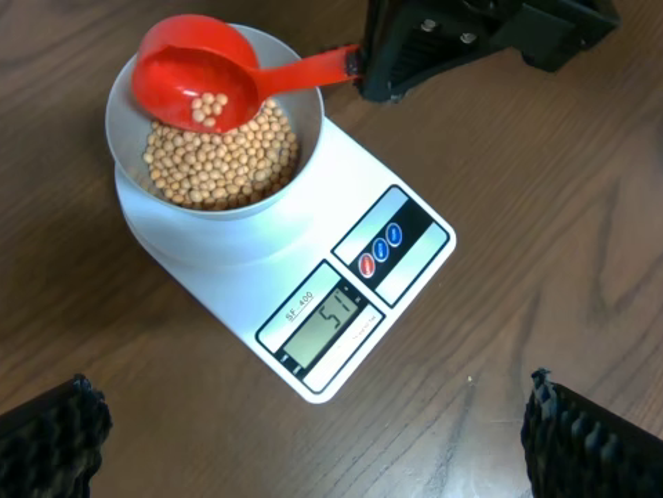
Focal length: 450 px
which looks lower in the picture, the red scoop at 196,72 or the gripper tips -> In the picture, the gripper tips appear lower than the red scoop at 196,72.
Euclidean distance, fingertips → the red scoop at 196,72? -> About 0.21 metres from the red scoop at 196,72.
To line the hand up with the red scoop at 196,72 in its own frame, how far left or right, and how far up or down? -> You'd move 0.07 metres left and 0.05 metres up.
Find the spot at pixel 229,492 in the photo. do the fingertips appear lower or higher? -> The fingertips are higher in the photo.
